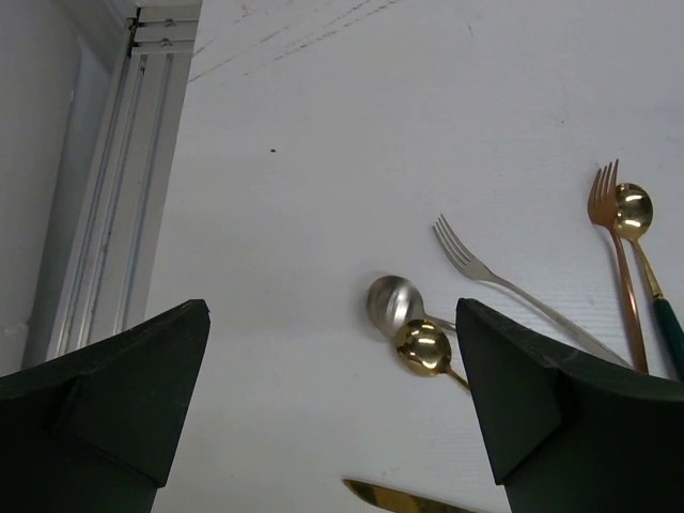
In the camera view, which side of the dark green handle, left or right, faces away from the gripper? Right
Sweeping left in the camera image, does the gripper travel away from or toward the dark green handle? Away from
